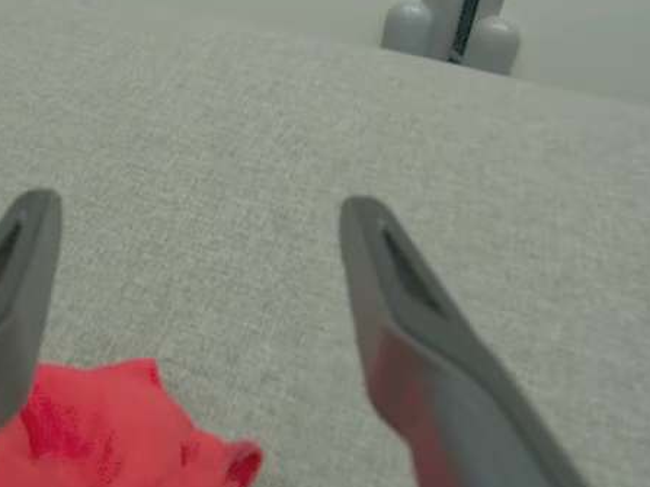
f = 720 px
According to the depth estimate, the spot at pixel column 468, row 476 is three inches from the camera.
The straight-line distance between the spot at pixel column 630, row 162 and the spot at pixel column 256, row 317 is seven inches.
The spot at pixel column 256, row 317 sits eight inches from the camera.
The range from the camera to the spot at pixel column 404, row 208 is ten inches.
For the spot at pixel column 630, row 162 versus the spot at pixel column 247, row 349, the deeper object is the spot at pixel column 630, row 162.
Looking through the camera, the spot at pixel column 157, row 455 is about five inches away.
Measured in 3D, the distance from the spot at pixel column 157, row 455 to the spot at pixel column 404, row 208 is five inches.
